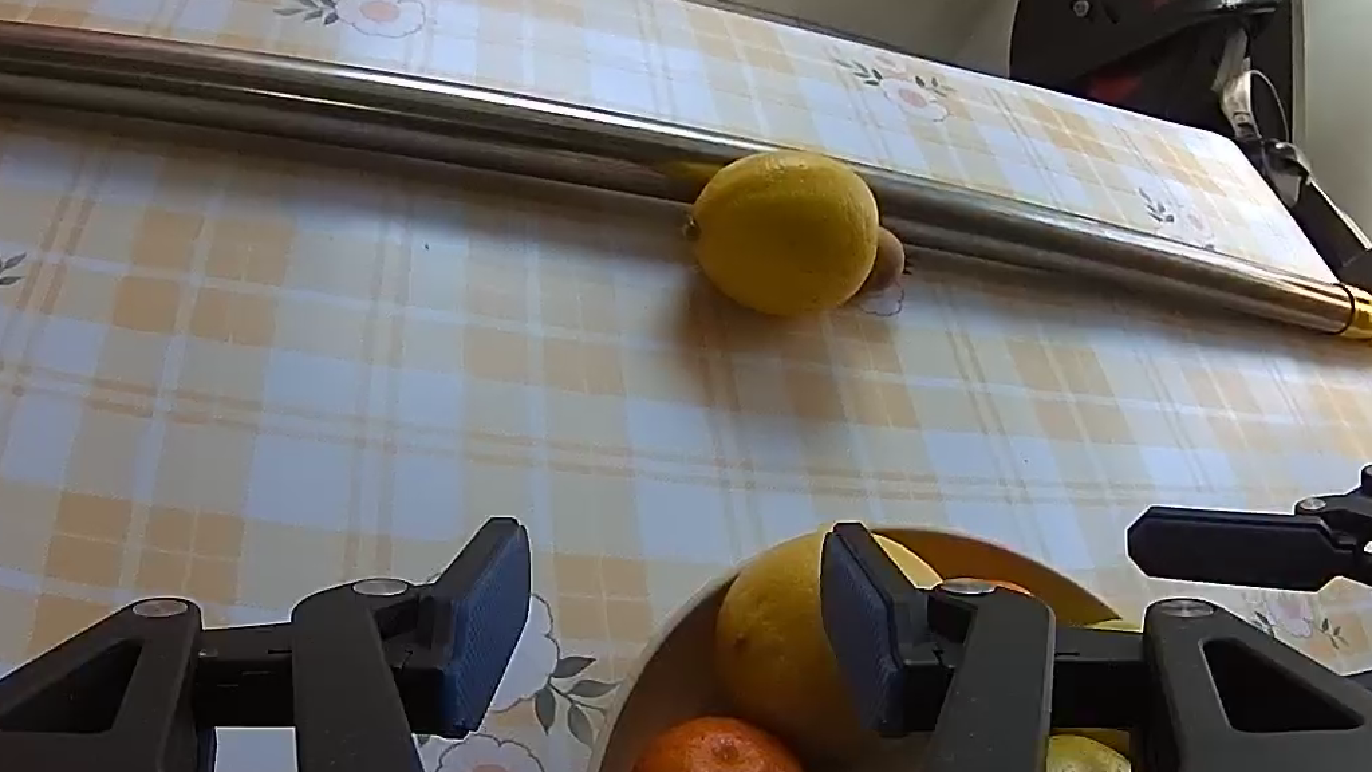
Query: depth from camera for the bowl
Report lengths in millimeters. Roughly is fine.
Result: around 211 millimeters
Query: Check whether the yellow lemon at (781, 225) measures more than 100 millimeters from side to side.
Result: no
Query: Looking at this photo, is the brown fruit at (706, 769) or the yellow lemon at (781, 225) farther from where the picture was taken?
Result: the yellow lemon
